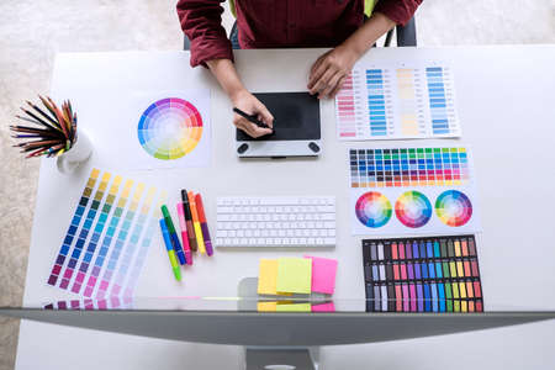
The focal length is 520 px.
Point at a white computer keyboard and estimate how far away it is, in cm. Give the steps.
Location: (276, 221)
Edge pixels: (217, 222), (334, 221)
Apparent span = √((334 − 217)² + (222 − 221)²) = 117 px
True span ≈ 27.2 cm
Depth = focal length × true span / apparent span = 520 × 27.2 / 117 = 120.9 cm
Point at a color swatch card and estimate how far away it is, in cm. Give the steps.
Location: (107, 237)
Edge pixels: (79, 294), (135, 181)
Apparent span = √((135 − 79)² + (294 − 181)²) = 126 px
True span ≈ 29.1 cm
Depth = focal length × true span / apparent span = 520 × 29.1 / 126 = 120.1 cm
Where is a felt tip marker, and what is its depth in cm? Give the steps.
Location: (170, 250)
Edge pixels: (160, 218), (179, 280)
Apparent span = √((179 − 160)² + (280 − 218)²) = 65 px
True span ≈ 14.7 cm
Depth = focal length × true span / apparent span = 520 × 14.7 / 65 = 117.6 cm
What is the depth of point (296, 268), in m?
1.166
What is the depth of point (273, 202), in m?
1.229
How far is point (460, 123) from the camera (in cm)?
128.1
